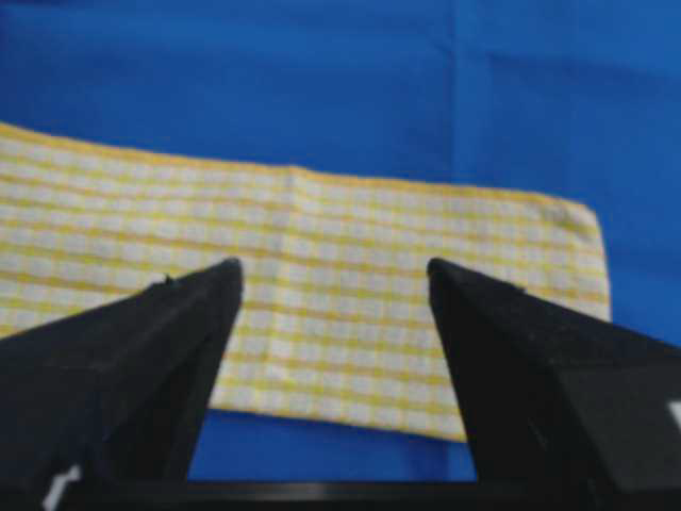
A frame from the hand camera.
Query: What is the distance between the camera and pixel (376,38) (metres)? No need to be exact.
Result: 0.42 m
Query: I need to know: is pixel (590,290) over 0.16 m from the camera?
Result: Yes
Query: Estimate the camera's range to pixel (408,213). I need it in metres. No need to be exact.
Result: 0.35 m
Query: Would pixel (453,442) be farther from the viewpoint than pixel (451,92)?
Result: No
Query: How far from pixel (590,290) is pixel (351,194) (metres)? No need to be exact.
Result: 0.13 m
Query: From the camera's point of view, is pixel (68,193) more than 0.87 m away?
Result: No
